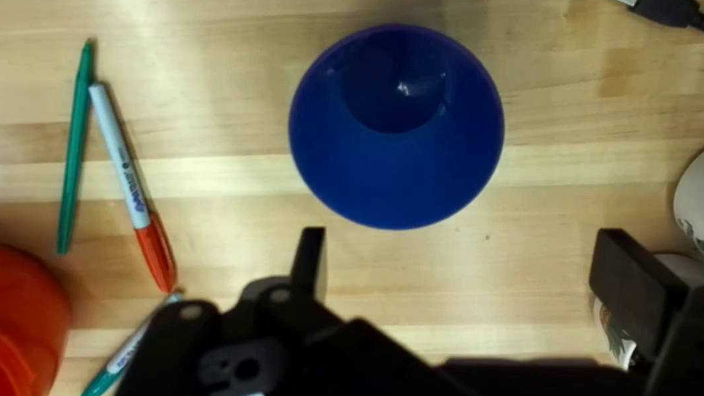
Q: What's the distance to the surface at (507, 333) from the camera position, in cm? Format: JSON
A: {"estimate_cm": 34.0}
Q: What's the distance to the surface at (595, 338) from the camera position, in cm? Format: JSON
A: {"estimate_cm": 33.6}
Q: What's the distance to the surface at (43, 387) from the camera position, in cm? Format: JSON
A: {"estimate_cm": 30.9}
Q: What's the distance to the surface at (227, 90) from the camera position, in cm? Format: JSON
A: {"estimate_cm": 27.9}
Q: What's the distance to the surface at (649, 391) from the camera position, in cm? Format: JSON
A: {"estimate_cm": 7.5}
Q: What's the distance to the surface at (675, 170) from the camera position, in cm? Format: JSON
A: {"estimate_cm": 27.8}
